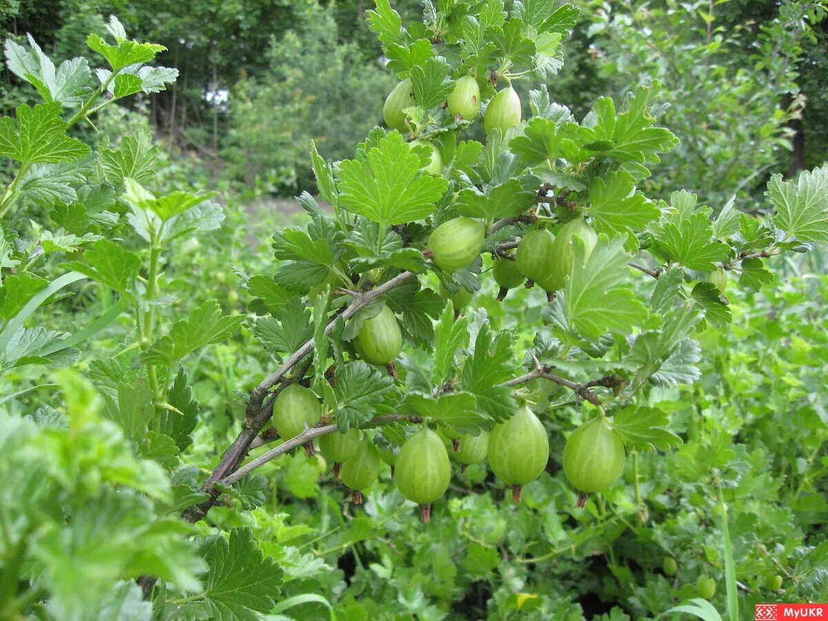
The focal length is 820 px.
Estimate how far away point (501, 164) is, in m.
0.247
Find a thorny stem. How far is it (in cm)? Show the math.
Location: (307, 439)
Edges: (221, 480), (419, 417)
Span in the image = sqrt((419 - 221)^2 + (480 - 417)^2) = 208 px
Real span ≈ 6.0 cm
Depth = focal length * real span / span in the image = 820 * 6.0 / 208 = 23.7 cm
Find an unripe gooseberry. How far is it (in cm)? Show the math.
Location: (423, 470)
Edges: (423, 426), (423, 522)
Span in the image = 522 - 426 = 96 px
Real span ≈ 2.7 cm
Depth = focal length * real span / span in the image = 820 * 2.7 / 96 = 23.1 cm
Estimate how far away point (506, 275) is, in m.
0.271
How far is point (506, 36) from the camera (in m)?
0.270
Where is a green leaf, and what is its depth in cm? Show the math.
Location: (389, 183)
Edges: (339, 175), (442, 194)
Span in the image = sqrt((442 - 339)^2 + (194 - 175)^2) = 105 px
Real span ≈ 2.8 cm
Depth = focal length * real span / span in the image = 820 * 2.8 / 105 = 21.9 cm
